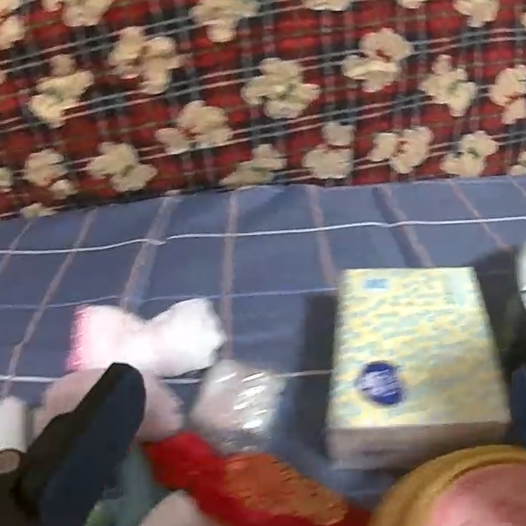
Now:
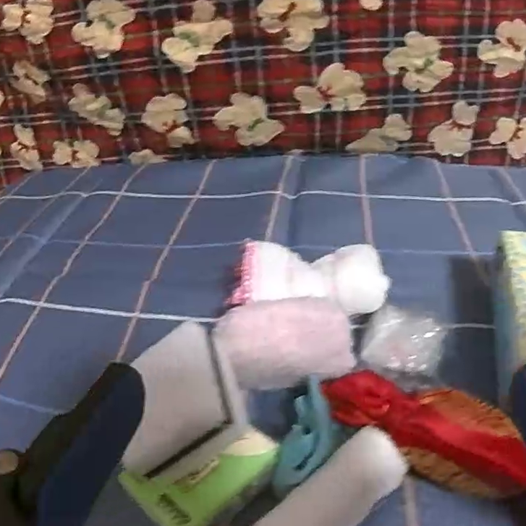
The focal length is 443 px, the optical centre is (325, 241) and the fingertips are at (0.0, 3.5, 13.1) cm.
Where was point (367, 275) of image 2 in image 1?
[192, 334]
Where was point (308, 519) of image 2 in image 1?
out of view
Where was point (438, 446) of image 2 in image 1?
[237, 514]
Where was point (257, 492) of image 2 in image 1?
out of view
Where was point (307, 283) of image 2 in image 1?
[136, 346]
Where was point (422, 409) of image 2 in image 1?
[230, 474]
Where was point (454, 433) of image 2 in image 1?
[253, 502]
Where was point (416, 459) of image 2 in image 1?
[221, 525]
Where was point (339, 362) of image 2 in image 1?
[162, 425]
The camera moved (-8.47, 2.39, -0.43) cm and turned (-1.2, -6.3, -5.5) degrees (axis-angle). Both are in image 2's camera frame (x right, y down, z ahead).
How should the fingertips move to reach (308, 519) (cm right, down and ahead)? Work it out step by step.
In image 1: out of view, so can't triangulate
Depth ~ 16.2 cm
Right of the camera ~ -0.7 cm
Down from the camera ~ 11.9 cm
Offset = (right, down, depth) - fingertips = (-0.7, 11.9, 16.2) - (0.0, 3.5, 13.1) = (-0.7, 8.4, 3.1) cm
Between the fingers? no
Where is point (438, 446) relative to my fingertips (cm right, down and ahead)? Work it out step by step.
In image 1: (237, 514)
Lens distortion: too large to triangulate
Depth ~ 17.1 cm
Right of the camera ~ 4.8 cm
Down from the camera ~ 8.8 cm
Offset = (right, down, depth) - fingertips = (4.8, 8.8, 17.1) - (0.0, 3.5, 13.1) = (4.8, 5.3, 4.0) cm
Between the fingers? no
